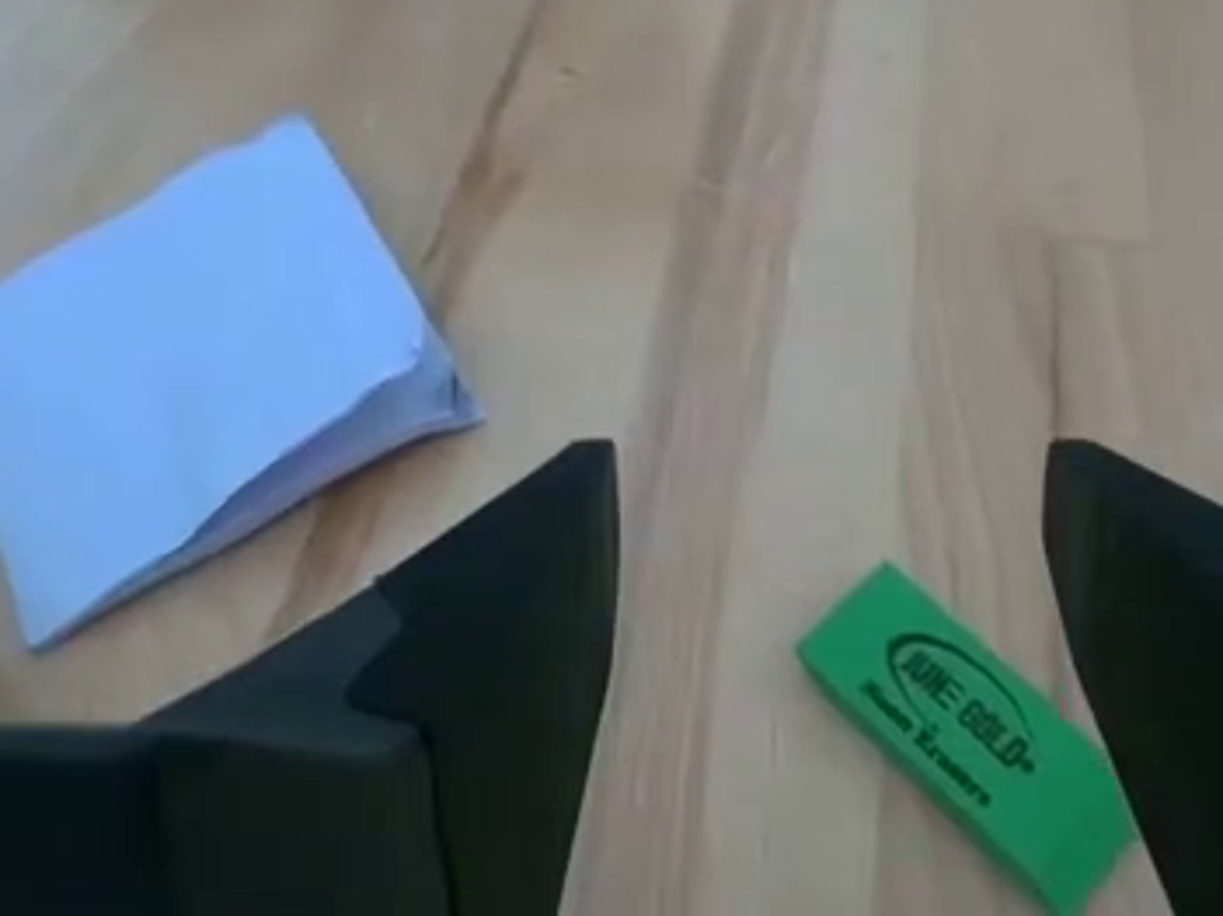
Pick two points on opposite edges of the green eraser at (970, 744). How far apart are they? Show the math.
True size ≈ 2.0 cm
Opposite edges: (927, 790), (1028, 685)
Apparent size = √((1028 - 927)² + (790 - 685)²) = 146 px
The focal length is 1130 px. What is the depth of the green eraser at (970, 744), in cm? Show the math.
Distance = focal length × true size / apparent size = 1130 × 2.0 / 146 = 15.5 cm
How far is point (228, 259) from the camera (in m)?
0.201
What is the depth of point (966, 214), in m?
0.223
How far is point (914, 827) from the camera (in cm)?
15.0
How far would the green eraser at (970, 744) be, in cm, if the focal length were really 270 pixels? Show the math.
Distance = focal length × true size / apparent size = 270 × 2.0 / 146 = 3.7 cm
